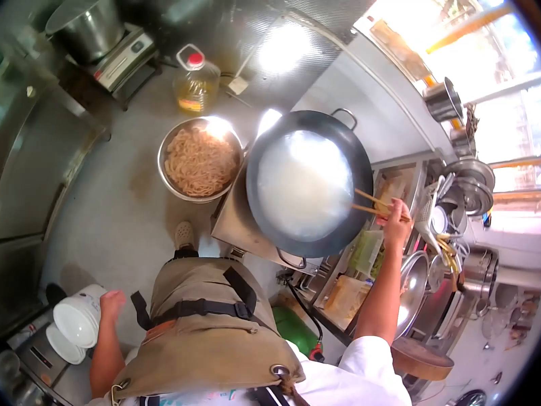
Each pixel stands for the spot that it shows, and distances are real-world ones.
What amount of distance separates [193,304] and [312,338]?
3.068ft

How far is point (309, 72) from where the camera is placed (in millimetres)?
795

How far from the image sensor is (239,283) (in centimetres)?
38.8

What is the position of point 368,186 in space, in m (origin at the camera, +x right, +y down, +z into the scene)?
(0.327, -0.054, 0.637)

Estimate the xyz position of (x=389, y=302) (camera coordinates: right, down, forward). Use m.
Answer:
(0.268, 0.219, 0.369)

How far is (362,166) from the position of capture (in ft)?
2.08

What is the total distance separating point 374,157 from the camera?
1.06 metres

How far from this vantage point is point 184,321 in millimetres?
259

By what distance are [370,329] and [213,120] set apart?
3.004ft

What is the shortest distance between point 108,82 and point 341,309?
1.69m

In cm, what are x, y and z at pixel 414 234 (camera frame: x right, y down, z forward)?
(65.6, 14.4, 77.5)

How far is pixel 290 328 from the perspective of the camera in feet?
3.37

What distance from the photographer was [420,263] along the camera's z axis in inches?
26.46

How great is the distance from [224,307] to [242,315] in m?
0.03

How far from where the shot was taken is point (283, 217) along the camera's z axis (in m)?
0.63

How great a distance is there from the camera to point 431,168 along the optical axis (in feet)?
2.64
